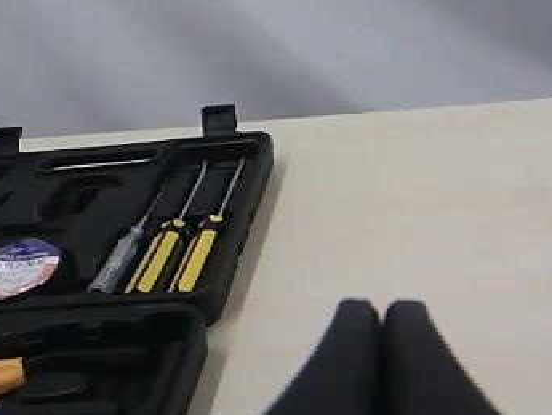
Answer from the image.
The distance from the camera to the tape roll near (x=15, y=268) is 489 mm.
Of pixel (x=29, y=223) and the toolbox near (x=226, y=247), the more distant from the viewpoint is pixel (x=29, y=223).
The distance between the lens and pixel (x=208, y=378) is 417 mm.
